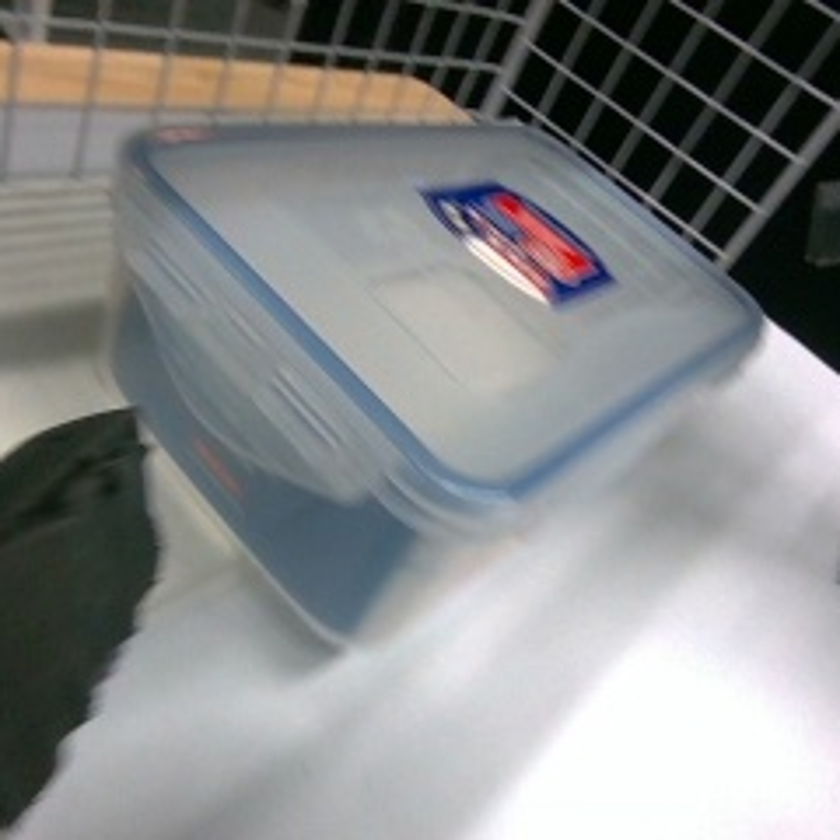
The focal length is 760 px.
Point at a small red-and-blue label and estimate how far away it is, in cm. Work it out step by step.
Position in the image: (516, 236)
Edge pixels: (453, 189), (585, 292)
Apparent size = sqrt((585 - 453)**2 + (292 - 189)**2) = 167 px
True size ~ 4.9 cm
Distance = focal length * true size / apparent size = 760 * 4.9 / 167 = 22.3 cm
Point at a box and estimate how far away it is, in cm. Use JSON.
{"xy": [418, 334], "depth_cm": 16.6}
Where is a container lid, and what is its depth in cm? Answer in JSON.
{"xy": [505, 313], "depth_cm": 18.7}
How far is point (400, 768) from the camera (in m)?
0.183
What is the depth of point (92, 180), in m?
0.273
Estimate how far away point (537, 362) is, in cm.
17.8
